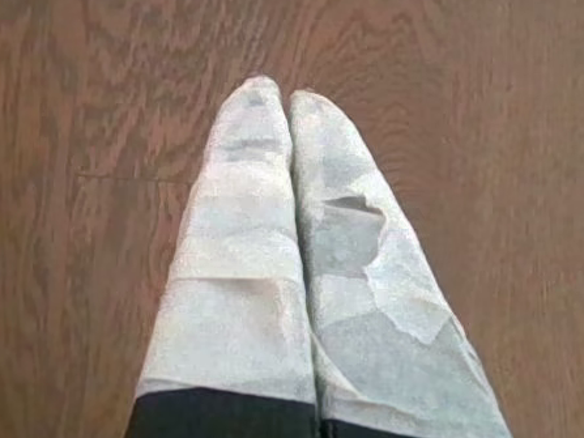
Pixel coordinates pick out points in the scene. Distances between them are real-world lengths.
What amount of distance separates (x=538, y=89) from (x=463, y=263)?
0.147 metres

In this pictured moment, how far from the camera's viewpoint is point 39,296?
0.601 m

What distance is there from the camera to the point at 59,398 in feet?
1.978

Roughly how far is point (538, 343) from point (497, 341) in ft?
0.105

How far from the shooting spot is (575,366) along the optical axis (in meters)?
0.662

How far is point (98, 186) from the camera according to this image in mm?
608

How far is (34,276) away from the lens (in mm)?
600

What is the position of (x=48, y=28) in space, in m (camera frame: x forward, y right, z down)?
(0.603, -0.182, -0.142)

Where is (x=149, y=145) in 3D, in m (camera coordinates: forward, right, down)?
(0.613, -0.107, -0.054)

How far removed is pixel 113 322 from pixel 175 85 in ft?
0.592

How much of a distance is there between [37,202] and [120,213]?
6.2cm

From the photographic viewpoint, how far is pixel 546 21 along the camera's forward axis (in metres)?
0.664

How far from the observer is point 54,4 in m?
0.603

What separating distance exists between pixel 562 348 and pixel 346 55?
273 mm

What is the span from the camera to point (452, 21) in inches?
25.65

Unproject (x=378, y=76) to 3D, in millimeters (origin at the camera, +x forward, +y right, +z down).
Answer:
(642, 64, -109)

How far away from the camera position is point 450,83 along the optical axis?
2.136 feet

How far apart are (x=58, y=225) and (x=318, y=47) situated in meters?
0.236
